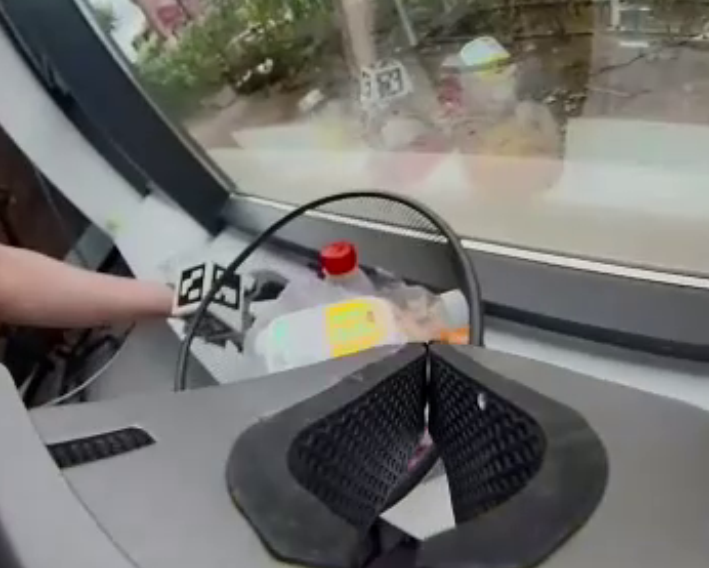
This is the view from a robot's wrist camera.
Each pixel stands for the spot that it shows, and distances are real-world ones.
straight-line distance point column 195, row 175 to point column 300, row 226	32.0 centimeters
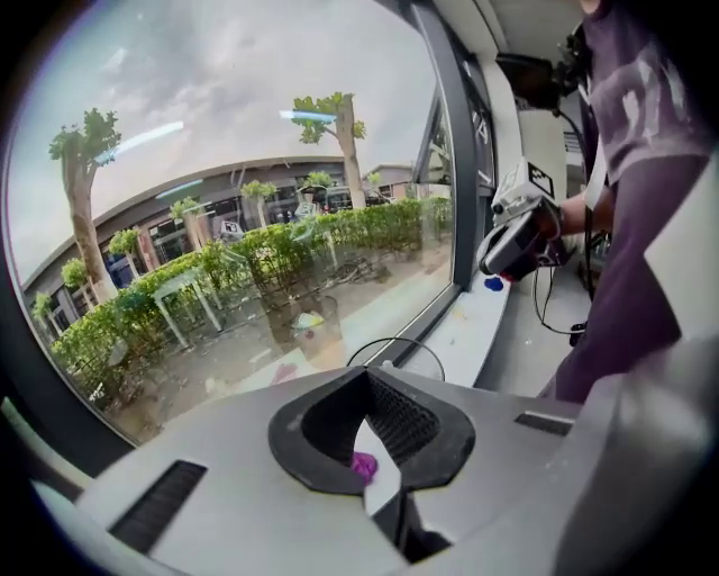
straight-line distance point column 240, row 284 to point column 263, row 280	6.2 centimeters
